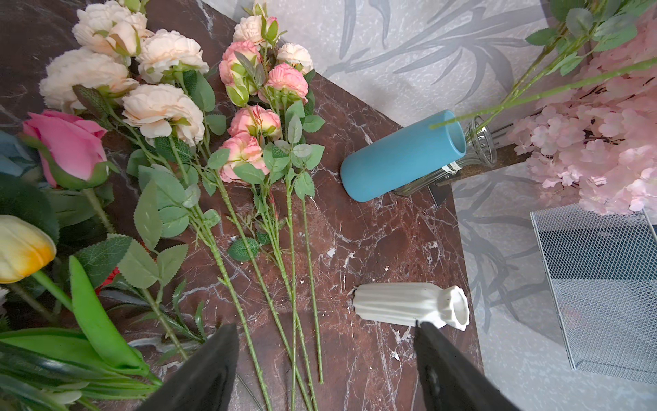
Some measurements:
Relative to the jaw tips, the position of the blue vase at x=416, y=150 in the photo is higher.
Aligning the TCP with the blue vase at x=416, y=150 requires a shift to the right.
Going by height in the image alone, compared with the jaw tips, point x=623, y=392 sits lower.
